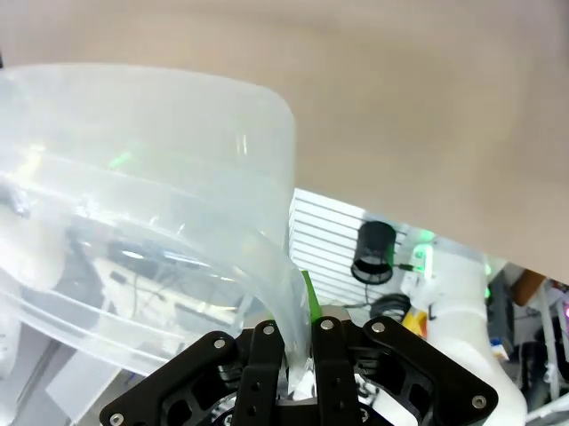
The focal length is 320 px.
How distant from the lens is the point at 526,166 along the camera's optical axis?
12.14 inches

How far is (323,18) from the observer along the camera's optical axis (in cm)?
28.0

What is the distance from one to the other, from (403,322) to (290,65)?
64.7cm

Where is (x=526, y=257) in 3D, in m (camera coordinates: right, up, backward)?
(0.369, -0.057, -0.392)

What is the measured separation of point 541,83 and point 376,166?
8.98 inches

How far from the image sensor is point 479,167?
0.33m

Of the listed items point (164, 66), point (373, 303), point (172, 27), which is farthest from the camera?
point (373, 303)

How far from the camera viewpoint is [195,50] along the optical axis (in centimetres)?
34.1

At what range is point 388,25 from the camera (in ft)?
0.87

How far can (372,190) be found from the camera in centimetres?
40.8

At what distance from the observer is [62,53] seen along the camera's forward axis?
0.38m

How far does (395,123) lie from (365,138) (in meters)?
0.04

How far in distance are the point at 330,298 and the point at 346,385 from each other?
31.01 inches

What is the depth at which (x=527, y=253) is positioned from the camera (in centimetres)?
38.7

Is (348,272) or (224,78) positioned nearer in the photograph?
(224,78)

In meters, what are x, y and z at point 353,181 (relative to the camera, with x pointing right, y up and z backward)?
(0.089, 0.050, -0.409)

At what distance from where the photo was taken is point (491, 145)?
0.31m

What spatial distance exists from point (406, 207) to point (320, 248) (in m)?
0.34

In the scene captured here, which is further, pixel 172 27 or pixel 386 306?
pixel 386 306

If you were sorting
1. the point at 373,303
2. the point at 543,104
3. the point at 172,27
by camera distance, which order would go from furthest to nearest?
the point at 373,303 > the point at 172,27 > the point at 543,104

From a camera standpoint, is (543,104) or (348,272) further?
(348,272)

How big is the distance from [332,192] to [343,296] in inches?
18.39

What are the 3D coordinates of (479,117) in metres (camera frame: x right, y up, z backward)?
(0.213, 0.113, -0.296)
